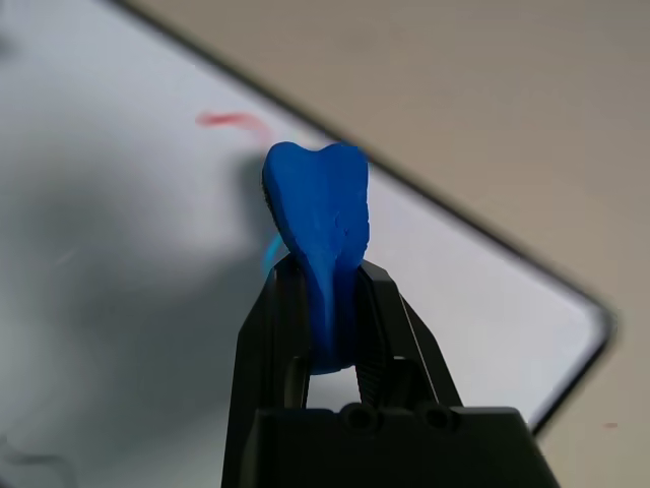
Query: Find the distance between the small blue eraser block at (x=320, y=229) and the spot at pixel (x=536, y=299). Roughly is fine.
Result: 125 mm
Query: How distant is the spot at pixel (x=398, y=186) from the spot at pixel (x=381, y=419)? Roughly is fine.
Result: 137 mm
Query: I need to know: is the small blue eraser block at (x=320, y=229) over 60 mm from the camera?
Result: Yes
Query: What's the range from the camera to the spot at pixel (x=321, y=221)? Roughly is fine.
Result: 119 mm
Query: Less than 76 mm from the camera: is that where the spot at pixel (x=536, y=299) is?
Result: No
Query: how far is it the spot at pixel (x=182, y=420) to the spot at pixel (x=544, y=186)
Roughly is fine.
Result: 197 mm
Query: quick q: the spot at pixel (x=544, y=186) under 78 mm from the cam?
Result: No
